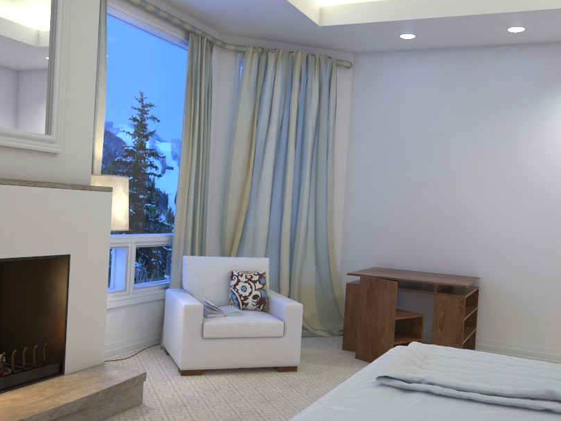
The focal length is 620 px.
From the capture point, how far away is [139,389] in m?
3.21

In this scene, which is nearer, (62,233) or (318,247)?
(62,233)

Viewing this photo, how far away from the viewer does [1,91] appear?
110 inches

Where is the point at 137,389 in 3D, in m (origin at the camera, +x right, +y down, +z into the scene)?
(-0.74, 0.93, 3.19)

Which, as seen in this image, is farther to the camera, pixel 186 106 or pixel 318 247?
pixel 318 247

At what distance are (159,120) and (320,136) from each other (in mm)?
1454

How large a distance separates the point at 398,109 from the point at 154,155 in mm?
2175

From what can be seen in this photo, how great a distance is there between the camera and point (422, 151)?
5303 mm

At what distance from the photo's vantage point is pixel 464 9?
172 inches

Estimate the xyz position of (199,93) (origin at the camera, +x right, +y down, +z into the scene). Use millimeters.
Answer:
(-624, -900, 4790)

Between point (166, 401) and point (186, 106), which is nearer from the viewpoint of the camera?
point (166, 401)

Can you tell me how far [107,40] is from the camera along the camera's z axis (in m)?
4.08

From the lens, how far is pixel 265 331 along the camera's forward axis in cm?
395

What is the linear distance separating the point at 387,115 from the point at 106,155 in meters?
2.52

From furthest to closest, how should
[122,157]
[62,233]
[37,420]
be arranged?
[122,157]
[62,233]
[37,420]

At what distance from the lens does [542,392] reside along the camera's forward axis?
6.06 ft

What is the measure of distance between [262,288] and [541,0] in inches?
106

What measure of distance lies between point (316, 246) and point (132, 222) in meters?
1.71

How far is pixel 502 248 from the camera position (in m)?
5.01

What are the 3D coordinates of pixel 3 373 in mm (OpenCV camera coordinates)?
(-1298, 767, 2882)

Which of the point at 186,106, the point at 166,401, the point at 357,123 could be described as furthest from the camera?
the point at 357,123

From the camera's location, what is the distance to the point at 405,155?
537cm

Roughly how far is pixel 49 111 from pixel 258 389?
1922 mm
